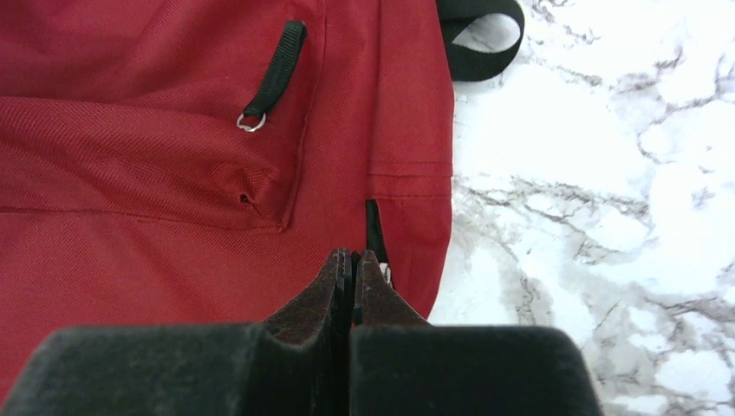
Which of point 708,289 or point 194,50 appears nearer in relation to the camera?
point 194,50

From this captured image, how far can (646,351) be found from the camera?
0.902ft

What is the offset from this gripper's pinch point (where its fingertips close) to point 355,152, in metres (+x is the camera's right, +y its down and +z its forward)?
(-0.002, -0.049, 0.048)

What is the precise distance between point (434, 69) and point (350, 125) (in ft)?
0.181

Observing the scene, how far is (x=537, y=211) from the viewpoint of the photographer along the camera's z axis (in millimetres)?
265

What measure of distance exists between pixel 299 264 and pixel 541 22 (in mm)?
223

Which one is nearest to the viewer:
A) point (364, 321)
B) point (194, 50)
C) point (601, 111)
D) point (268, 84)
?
point (364, 321)

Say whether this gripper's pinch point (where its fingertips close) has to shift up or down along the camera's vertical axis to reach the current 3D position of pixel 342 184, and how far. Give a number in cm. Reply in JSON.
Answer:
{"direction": "up", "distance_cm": 3.3}

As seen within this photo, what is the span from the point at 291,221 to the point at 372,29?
0.111 meters

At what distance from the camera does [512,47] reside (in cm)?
23.6

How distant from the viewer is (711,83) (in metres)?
0.251

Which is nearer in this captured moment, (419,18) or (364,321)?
(364,321)

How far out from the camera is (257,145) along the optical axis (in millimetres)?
167

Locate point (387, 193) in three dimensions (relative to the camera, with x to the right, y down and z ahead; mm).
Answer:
(10, -9, 200)

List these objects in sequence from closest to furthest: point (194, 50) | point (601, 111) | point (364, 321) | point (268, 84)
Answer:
point (364, 321) < point (268, 84) < point (194, 50) < point (601, 111)

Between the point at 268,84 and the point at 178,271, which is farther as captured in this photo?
the point at 178,271

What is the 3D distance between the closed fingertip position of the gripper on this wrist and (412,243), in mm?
58

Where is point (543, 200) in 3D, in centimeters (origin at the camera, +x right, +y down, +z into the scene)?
(12.2, -0.7, 26.4)

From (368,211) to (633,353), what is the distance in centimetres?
23.6

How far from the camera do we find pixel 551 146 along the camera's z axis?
25.9 cm

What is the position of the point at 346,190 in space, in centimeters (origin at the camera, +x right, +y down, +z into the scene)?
(-1.2, -1.1, 19.6)

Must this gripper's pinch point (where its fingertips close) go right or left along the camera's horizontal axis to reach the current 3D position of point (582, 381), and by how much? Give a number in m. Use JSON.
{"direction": "right", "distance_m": 0.023}

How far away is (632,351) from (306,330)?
30.1 cm

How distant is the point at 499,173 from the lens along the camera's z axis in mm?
263

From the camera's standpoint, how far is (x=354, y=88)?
199mm

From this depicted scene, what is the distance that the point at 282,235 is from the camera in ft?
0.633

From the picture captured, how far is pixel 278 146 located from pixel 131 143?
6.1cm
